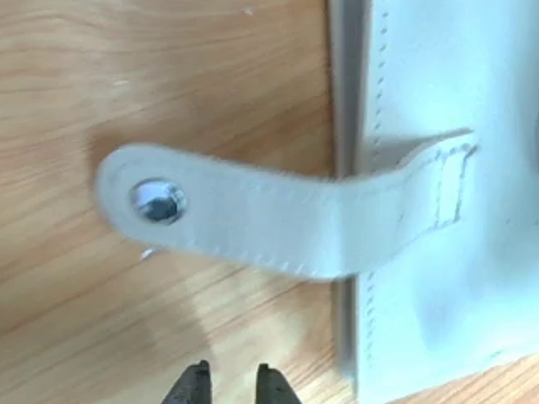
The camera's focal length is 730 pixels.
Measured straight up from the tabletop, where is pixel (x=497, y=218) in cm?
Its height is 1.6 cm.
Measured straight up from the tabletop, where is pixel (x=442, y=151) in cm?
It's 1.7 cm up.
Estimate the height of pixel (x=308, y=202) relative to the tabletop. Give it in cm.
It's 2.5 cm up.
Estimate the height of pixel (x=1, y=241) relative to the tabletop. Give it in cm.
Its height is 0.0 cm.
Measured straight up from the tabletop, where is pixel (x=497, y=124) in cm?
It's 1.6 cm up.
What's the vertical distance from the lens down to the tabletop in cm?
It's 13.1 cm up.
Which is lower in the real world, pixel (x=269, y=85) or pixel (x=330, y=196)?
Pixel (x=269, y=85) is lower.
